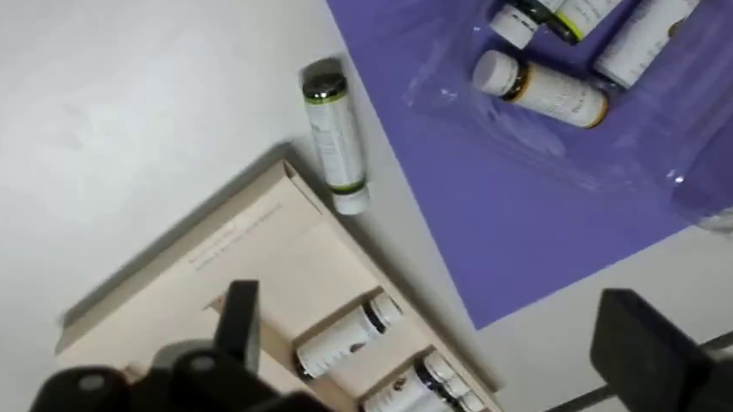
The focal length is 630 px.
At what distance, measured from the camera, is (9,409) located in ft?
1.305

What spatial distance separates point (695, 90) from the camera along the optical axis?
40.3 centimetres

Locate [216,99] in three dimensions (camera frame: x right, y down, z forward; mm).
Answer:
(-80, -57, 331)

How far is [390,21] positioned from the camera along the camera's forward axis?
1.096ft

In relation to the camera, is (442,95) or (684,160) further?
(684,160)

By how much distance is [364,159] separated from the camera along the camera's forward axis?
0.373 metres

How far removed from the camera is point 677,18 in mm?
349

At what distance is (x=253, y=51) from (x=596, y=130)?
0.213 metres

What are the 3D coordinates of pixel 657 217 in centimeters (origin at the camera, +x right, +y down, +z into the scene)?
(20.1, 0.8, 45.4)

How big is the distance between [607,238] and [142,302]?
0.317 metres

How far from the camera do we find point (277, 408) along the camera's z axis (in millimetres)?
93

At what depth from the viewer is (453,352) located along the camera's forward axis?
456 millimetres

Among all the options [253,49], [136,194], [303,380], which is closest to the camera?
[253,49]

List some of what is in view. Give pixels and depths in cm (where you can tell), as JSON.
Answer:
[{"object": "tray", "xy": [251, 254], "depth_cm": 35.2}, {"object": "small white-labelled bottle", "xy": [335, 140], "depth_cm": 33.5}, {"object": "clear plastic shell", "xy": [625, 165]}]

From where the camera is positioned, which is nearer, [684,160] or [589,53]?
[589,53]

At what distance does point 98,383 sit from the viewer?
0.335ft

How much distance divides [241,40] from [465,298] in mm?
241
